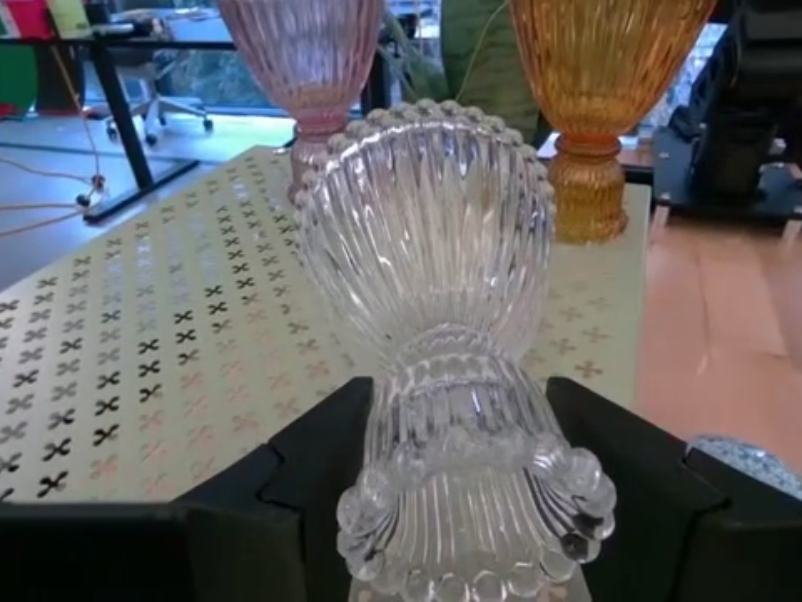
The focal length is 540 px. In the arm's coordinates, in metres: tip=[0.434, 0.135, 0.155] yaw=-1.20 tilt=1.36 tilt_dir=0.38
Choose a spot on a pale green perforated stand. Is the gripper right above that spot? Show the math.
Pale green perforated stand: at (119, 335)
Going straight down, the gripper lands at: (457, 400)
Error right in the picture: about -0.104 m
Error up in the picture: about 0.059 m
Picture right, in the arm's axes = (cos(yaw), sin(yaw)) = (cos(-1.20), sin(-1.20)) = (0.362, -0.932)
Picture up, in the arm's axes = (-sin(yaw), cos(yaw)) = (0.932, 0.362)
Move = error right * picture right + error up * picture up = -0.104 * (0.362, -0.932) + 0.059 * (0.932, 0.362) = (0.017, 0.118) m
New position = tip + move = (0.434, 0.135) + (0.017, 0.118) = (0.451, 0.253) m
Distance to move = sqrt(0.017^2 + 0.118^2) = 0.119 m
Lined up (within 0.02 m)? 0.119 >= 0.02, so no
